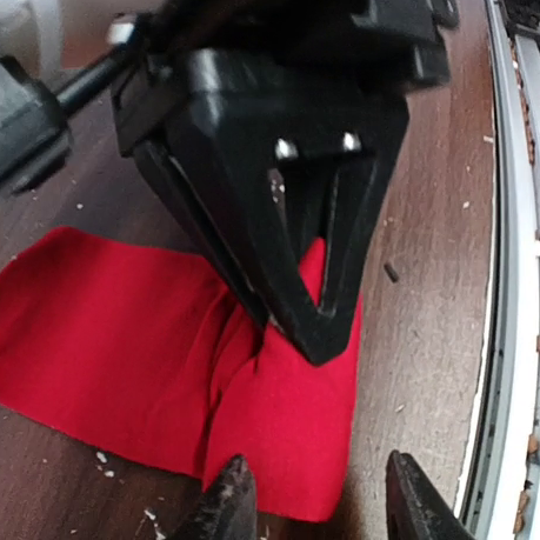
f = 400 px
If the end effector should aim straight at the red sock at (120, 345), what in-plane move is needed? Answer in a sentence. Shift it 3.0 inches to the left and 0.1 inches up.
Depth reading at the red sock at (120, 345)? Tell me briefly. Maybe 5.3 inches.
